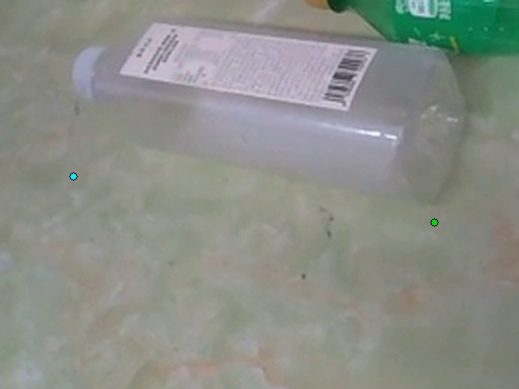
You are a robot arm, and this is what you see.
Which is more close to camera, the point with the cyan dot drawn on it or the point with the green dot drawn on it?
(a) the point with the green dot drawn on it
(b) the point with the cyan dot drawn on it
a
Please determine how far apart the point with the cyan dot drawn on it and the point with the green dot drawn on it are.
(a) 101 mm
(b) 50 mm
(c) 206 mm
c
